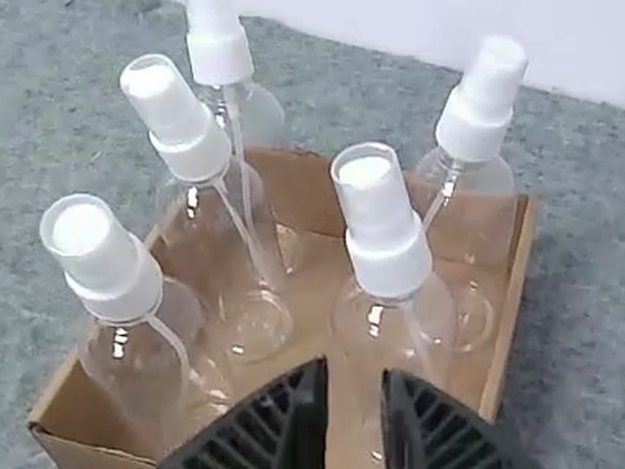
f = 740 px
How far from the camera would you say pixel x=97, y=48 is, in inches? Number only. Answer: 20.1
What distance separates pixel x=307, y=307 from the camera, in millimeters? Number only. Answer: 345
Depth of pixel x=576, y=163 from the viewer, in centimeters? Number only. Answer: 38.9
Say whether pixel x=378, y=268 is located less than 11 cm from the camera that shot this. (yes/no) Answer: No.
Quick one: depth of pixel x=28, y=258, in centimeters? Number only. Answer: 38.7
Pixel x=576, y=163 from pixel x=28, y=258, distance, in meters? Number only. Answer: 0.286
